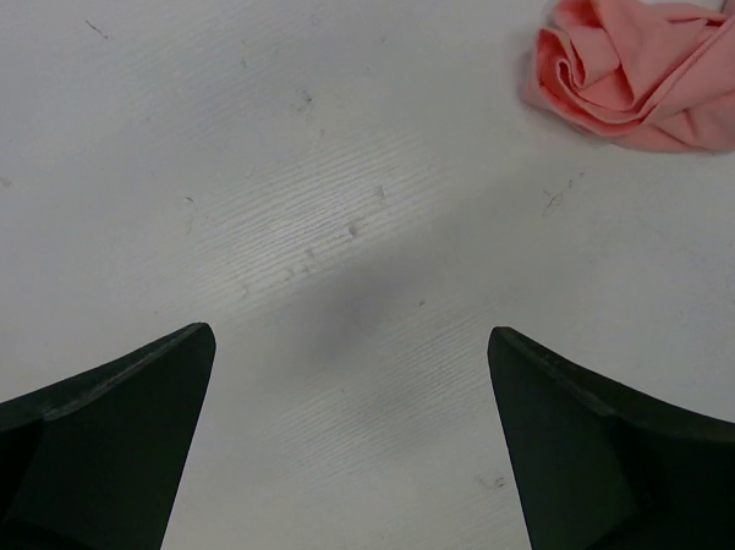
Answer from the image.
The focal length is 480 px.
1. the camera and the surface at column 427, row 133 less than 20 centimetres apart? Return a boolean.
false
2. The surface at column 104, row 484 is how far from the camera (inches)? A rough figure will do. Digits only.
4
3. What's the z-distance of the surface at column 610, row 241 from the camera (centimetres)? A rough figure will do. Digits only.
31
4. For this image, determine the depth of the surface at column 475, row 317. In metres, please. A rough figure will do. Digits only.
0.31
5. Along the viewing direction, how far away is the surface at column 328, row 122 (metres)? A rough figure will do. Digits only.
0.30
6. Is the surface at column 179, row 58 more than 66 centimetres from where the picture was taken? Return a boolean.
false
